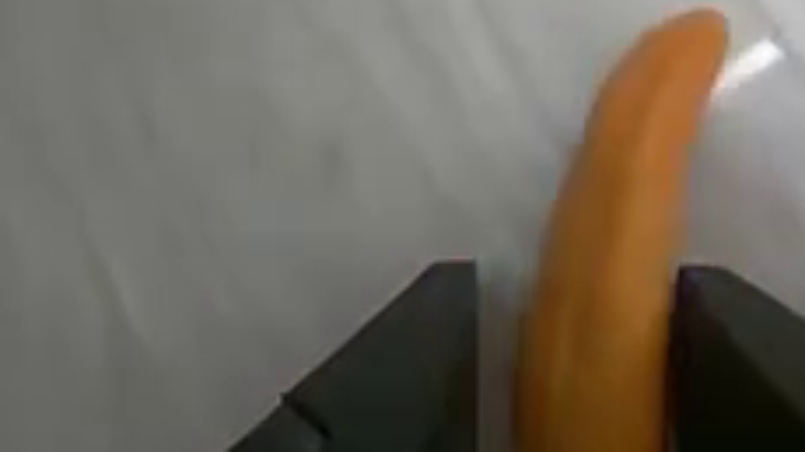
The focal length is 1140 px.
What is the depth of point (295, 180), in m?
0.112
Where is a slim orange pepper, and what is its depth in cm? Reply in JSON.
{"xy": [617, 296], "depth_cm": 9.9}
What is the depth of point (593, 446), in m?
0.096
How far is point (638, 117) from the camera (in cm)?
10.3
